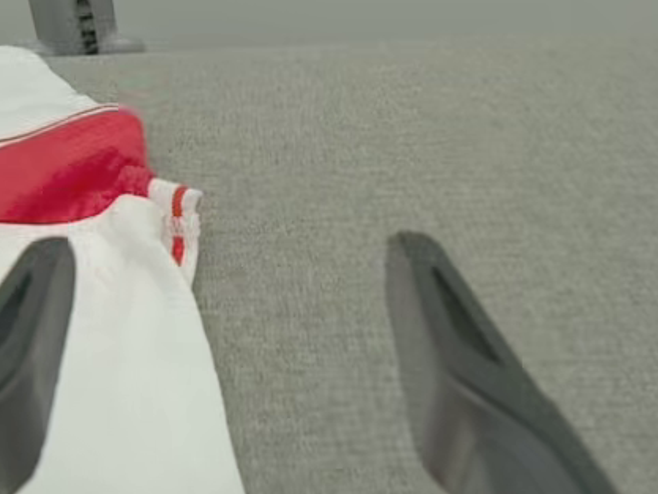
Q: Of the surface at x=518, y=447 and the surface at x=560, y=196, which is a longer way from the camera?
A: The surface at x=560, y=196
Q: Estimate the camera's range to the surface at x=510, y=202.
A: 9.7 inches
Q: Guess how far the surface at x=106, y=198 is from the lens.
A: 8.9 inches
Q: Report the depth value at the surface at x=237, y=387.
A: 7.2 inches
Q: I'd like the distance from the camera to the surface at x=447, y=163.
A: 10.4 inches
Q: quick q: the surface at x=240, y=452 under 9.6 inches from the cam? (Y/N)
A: Y
